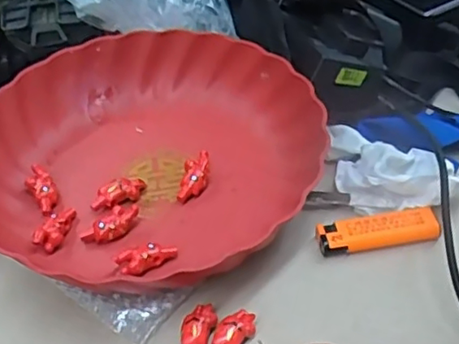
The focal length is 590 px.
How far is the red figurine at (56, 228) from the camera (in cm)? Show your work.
Opposite edges: (72, 208), (44, 252)
Actual span ≈ 3.5 cm
Span in pixels = √((72 - 44)² + (252 - 208)²) = 52 px
Depth = focal length × actual span / span in pixels = 590 × 3.5 / 52 = 39.7 cm
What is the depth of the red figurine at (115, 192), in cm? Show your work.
Opposite edges: (93, 200), (146, 187)
Actual span ≈ 3.9 cm
Span in pixels = √((146 - 93)² + (200 - 187)²) = 55 px
Depth = focal length × actual span / span in pixels = 590 × 3.9 / 55 = 41.8 cm
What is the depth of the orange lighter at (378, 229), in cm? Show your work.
Opposite edges: (317, 241), (439, 222)
Actual span ≈ 8.3 cm
Span in pixels = √((439 - 317)² + (241 - 222)²) = 123 px
Depth = focal length × actual span / span in pixels = 590 × 8.3 / 123 = 39.8 cm
